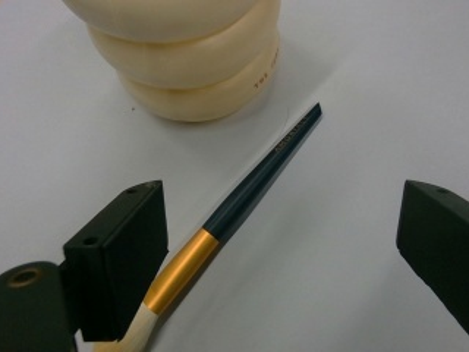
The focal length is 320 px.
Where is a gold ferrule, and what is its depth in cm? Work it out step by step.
Location: (185, 264)
Edge pixels: (148, 307), (212, 234)
Apparent size = √((212 - 148)² + (307 - 234)²) = 97 px
True size ≈ 4.7 cm
Distance = focal length × true size / apparent size = 320 × 4.7 / 97 = 15.5 cm
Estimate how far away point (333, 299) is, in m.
0.16
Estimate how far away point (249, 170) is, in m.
0.18
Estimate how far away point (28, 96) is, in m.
0.21
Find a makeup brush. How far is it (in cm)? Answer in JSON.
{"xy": [239, 203], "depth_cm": 17.6}
